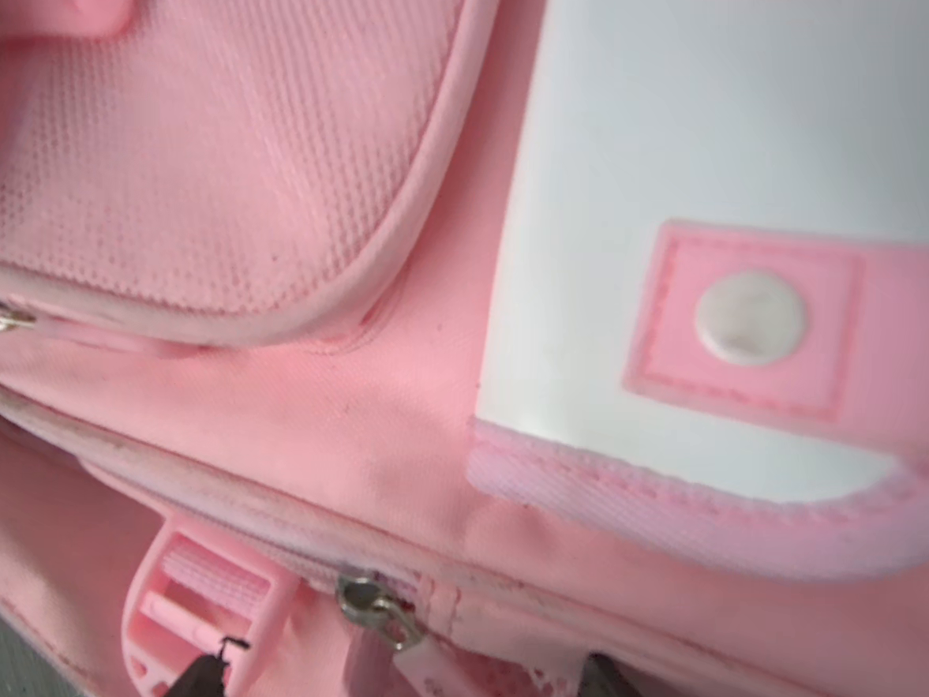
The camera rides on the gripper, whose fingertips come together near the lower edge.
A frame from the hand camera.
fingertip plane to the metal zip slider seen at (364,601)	0.4 inches
